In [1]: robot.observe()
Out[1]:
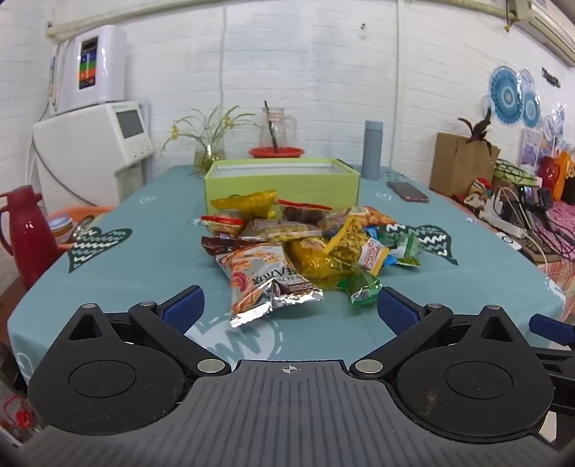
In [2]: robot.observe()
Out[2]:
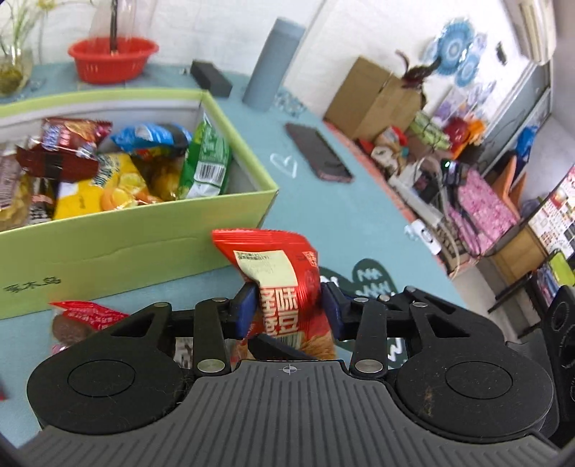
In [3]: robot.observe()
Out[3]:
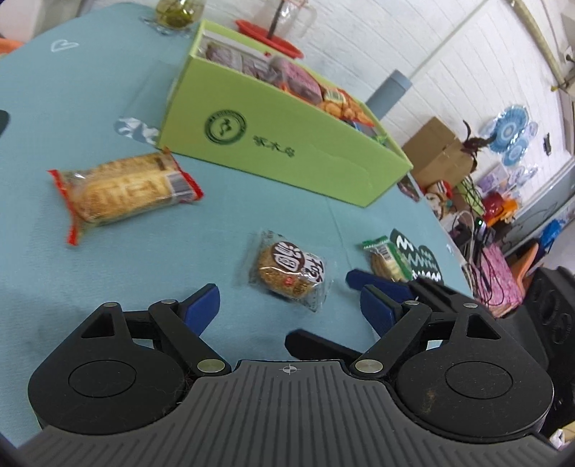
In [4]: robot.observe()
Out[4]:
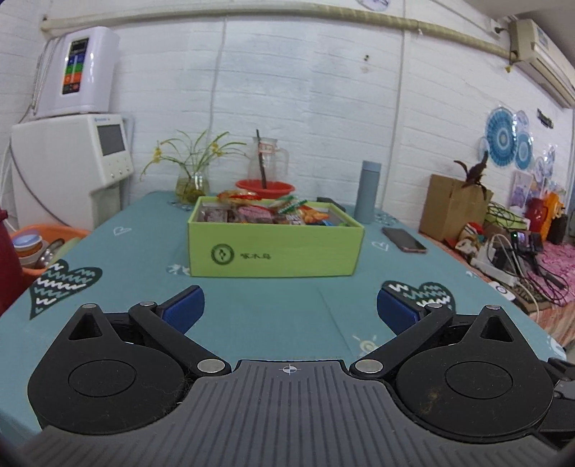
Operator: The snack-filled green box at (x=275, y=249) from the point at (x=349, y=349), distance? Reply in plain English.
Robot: The vector from the snack-filled green box at (x=275, y=249) to the point at (x=349, y=349) has a length of 187 millimeters.
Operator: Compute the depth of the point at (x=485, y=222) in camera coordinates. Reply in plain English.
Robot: In this image, the depth of the point at (x=485, y=222) is roughly 941 millimeters.
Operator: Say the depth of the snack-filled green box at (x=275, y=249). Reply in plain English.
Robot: The estimated depth of the snack-filled green box at (x=275, y=249) from the camera is 407 millimeters.
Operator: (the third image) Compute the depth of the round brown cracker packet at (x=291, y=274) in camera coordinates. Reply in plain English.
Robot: From the lens, the round brown cracker packet at (x=291, y=274) is about 176 millimeters away.
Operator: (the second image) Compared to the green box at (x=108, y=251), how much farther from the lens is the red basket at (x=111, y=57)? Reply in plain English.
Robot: The front-to-back separation from the green box at (x=108, y=251) back to the red basket at (x=111, y=57) is 160 millimeters.
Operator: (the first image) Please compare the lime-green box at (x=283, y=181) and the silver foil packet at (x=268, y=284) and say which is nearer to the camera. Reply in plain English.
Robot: Out of the lime-green box at (x=283, y=181) and the silver foil packet at (x=268, y=284), closest to the camera is the silver foil packet.
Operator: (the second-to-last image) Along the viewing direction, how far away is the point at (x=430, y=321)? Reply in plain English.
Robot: From the lens, the point at (x=430, y=321) is about 86 millimeters away.
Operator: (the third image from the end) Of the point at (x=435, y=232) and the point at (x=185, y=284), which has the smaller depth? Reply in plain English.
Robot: Between the point at (x=435, y=232) and the point at (x=185, y=284), the one that comes first in depth is the point at (x=185, y=284).
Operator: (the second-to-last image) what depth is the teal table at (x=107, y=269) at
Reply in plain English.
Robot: The distance from the camera to the teal table at (x=107, y=269) is 128 millimeters.
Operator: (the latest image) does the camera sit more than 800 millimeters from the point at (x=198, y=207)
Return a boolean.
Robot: False
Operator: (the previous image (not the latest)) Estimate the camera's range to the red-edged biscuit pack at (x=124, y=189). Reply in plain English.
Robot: Looking through the camera, the red-edged biscuit pack at (x=124, y=189) is about 141 millimeters away.
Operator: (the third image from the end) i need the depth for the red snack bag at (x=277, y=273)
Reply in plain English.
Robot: The distance from the camera to the red snack bag at (x=277, y=273) is 133 millimeters.
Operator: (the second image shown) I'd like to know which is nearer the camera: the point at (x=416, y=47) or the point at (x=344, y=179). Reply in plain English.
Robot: Between the point at (x=416, y=47) and the point at (x=344, y=179), the lens is nearest to the point at (x=344, y=179).
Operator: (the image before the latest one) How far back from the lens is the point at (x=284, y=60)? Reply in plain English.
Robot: The distance between the lens and the point at (x=284, y=60) is 237 millimeters.
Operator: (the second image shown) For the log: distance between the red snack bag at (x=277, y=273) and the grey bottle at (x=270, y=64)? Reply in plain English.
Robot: Measured in 3D, the distance from the red snack bag at (x=277, y=273) to the grey bottle at (x=270, y=64) is 428 millimeters.
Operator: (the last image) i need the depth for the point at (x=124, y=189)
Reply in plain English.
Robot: The photo places the point at (x=124, y=189) at a depth of 845 millimeters.
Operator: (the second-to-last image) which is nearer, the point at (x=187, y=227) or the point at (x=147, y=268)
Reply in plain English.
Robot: Weighing the point at (x=187, y=227) against the point at (x=147, y=268) for camera distance, the nearer is the point at (x=147, y=268).
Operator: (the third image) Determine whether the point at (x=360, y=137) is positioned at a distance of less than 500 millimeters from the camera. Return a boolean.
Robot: True
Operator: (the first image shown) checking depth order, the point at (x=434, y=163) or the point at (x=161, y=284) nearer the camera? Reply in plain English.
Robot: In the depth comparison of the point at (x=434, y=163) and the point at (x=161, y=284), the closer one is the point at (x=161, y=284).
